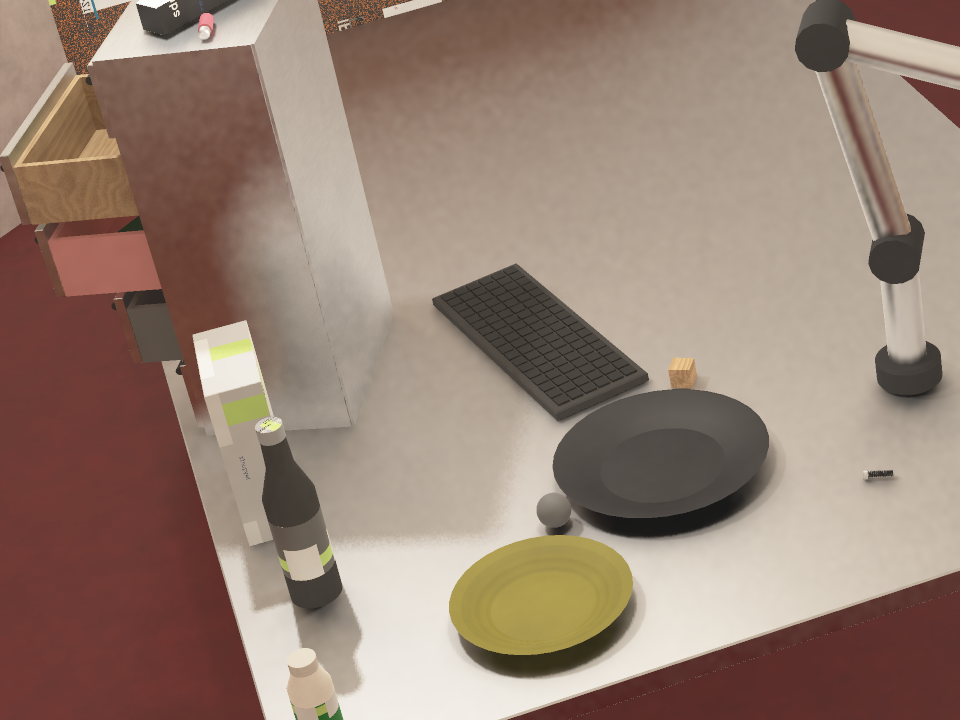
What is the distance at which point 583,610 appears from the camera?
2394mm

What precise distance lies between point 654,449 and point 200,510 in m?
1.515

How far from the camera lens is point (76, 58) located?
373.6 centimetres

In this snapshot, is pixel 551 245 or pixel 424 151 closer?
pixel 551 245

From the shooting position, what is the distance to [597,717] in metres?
3.304

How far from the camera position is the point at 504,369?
111.06 inches

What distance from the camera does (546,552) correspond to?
97.46 inches

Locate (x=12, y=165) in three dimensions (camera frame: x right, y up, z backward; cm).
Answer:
(-55.9, 23.2, -266.3)

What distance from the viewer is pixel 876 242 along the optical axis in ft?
8.289

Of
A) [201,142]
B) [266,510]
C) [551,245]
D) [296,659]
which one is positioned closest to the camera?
[296,659]

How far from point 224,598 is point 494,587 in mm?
1354

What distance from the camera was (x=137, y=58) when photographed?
8.340ft

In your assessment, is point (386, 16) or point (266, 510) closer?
point (266, 510)

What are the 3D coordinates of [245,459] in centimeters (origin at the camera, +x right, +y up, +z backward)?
(-26.8, -11.4, -255.2)

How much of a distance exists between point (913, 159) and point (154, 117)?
1101mm

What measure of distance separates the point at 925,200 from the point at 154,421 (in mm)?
1768

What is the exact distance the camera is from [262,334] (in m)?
2.731
